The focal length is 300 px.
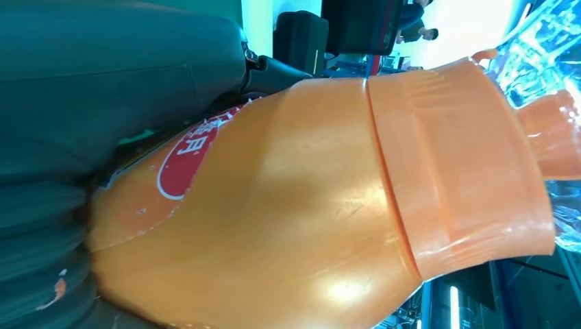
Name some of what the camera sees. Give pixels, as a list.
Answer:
- bottle [294,205]

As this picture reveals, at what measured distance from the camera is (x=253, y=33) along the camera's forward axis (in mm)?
715
